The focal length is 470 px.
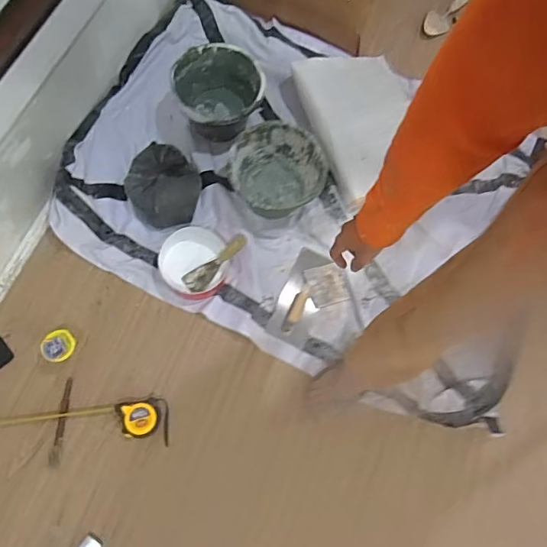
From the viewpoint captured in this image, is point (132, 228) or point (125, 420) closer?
point (125, 420)

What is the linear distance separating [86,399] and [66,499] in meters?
0.222

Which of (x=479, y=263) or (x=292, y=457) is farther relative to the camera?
(x=292, y=457)

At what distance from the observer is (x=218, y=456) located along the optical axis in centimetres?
114.3

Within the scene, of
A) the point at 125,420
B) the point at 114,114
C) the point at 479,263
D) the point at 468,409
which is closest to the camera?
the point at 479,263

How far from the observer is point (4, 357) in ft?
3.719

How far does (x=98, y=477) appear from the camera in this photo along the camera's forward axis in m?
1.075

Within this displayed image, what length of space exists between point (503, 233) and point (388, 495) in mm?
853

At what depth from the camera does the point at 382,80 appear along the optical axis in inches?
55.92

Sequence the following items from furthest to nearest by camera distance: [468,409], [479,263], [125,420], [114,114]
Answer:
[114,114] → [468,409] → [125,420] → [479,263]

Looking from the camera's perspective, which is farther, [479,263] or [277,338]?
[277,338]

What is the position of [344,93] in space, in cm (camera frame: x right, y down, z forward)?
(20.7, -52.8, 137.8)

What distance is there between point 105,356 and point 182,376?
0.667 ft

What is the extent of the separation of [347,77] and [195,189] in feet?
1.918

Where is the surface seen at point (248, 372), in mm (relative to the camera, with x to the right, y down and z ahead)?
(-62, 249, 1180)

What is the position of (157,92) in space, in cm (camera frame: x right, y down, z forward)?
(-34.2, -53.5, 138.8)

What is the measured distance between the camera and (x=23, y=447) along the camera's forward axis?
3.564ft

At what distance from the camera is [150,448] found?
110.5 cm

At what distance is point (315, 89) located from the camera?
137.5 cm

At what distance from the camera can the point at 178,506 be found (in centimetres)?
109.8

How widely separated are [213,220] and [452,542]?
1.029 metres

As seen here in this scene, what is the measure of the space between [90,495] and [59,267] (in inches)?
22.03

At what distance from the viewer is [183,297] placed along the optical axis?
120.5cm
